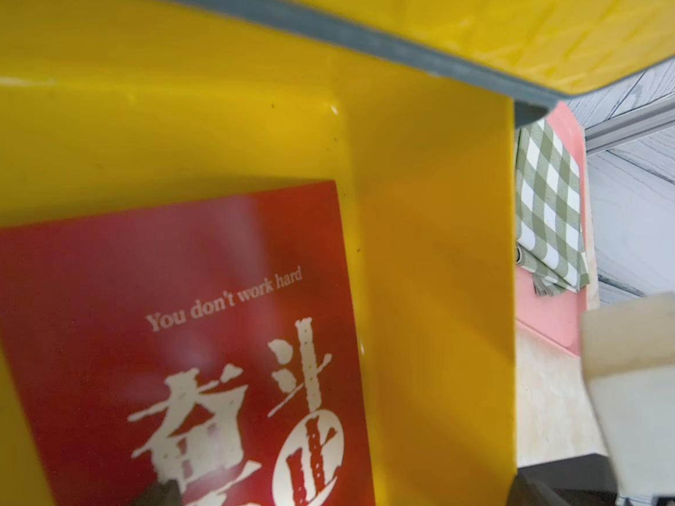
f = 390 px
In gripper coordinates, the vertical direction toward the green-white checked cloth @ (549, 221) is down.
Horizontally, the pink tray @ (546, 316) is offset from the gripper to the right.
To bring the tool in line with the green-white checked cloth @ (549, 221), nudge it right.
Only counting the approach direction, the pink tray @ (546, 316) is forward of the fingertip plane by 28.9cm.
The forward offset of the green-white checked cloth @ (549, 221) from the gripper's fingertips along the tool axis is 33.0cm.
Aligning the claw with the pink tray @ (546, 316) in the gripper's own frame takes 22.7cm to the right and 13.7cm down.
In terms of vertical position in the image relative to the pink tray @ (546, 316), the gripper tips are further down.
